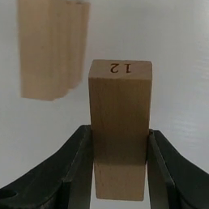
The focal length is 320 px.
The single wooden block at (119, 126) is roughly 2.4 cm across.
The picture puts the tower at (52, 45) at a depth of 23.1 cm.
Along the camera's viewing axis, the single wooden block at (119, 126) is 13.3 cm out.
